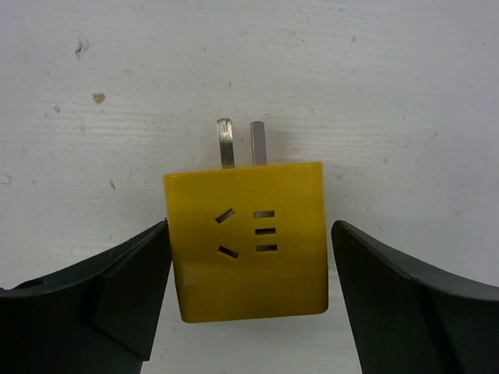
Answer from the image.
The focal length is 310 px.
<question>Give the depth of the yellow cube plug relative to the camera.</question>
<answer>112 millimeters</answer>
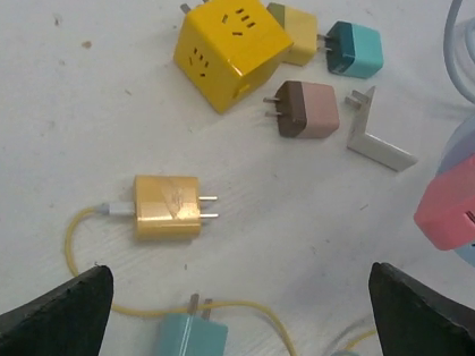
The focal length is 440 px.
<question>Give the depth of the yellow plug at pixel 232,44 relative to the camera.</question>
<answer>304 millimeters</answer>
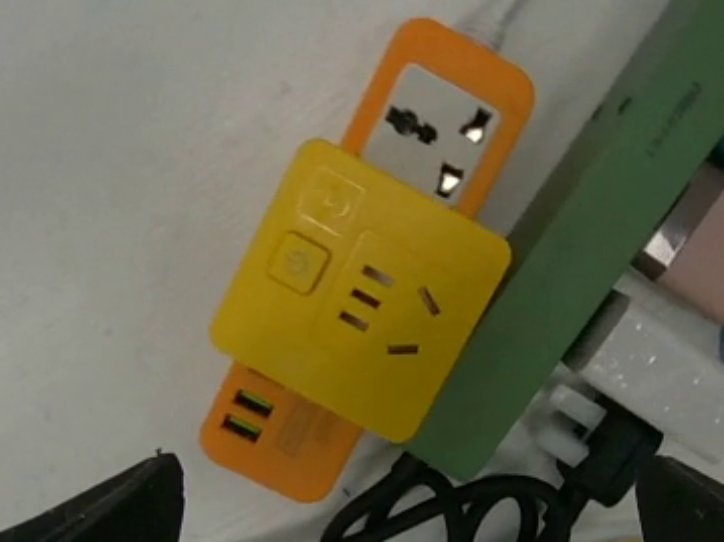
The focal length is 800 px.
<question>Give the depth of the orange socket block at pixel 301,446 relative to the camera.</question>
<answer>260 millimeters</answer>
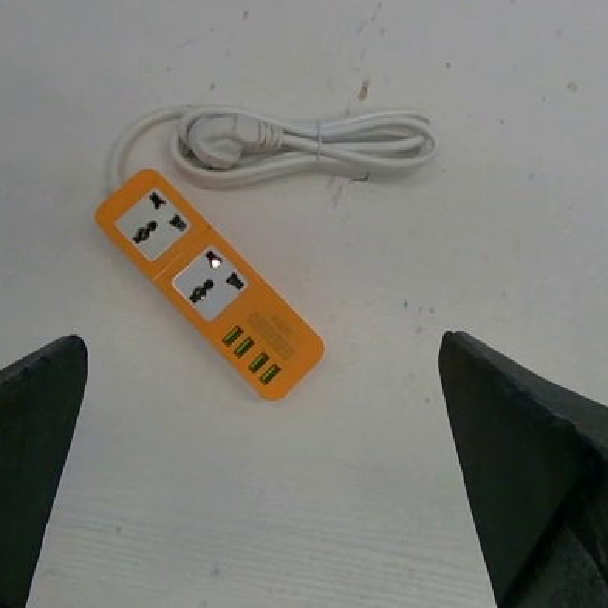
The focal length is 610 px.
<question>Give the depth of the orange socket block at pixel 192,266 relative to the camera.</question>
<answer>359 millimeters</answer>
